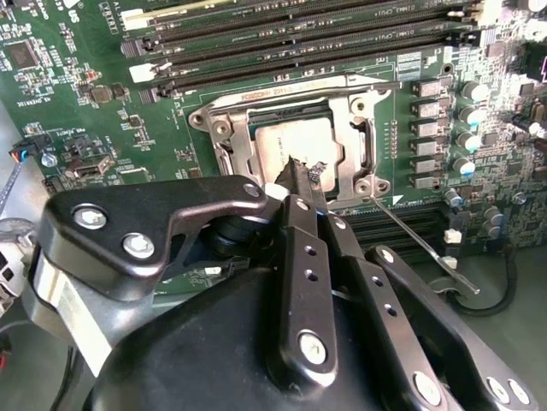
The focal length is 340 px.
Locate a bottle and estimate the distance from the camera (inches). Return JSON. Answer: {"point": null, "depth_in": null}
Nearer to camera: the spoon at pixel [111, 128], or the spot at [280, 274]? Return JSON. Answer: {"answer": null}
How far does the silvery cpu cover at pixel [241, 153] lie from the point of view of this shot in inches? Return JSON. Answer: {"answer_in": 7.0}
